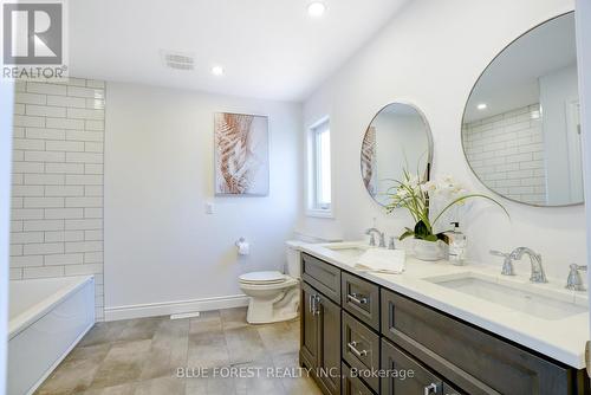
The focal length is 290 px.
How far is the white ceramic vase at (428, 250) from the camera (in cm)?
149.1
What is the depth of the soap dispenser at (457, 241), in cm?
136.4
